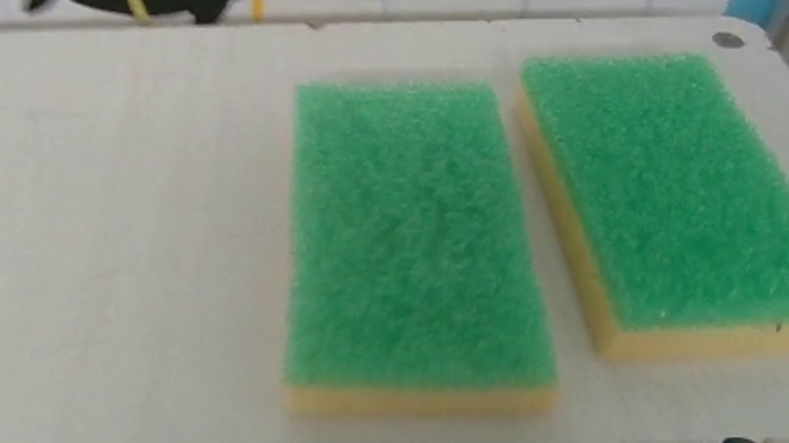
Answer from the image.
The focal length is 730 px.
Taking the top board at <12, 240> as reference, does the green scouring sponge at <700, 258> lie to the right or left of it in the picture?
right
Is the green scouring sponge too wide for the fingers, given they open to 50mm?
yes
